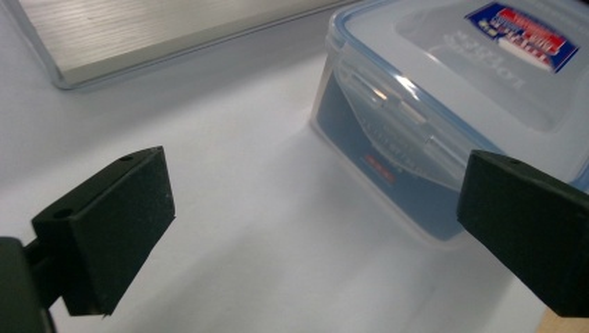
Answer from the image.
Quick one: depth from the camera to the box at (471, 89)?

The box at (471, 89) sits about 12.8 centimetres away.

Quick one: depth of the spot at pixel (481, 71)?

The spot at pixel (481, 71) sits about 13.6 centimetres away.

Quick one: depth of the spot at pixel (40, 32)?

The spot at pixel (40, 32) sits about 17.4 centimetres away.

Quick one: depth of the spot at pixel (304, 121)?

The spot at pixel (304, 121) sits about 19.4 centimetres away.

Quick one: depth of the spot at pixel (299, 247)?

The spot at pixel (299, 247) sits about 14.6 centimetres away.

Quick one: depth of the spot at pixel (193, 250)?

The spot at pixel (193, 250) sits about 13.6 centimetres away.

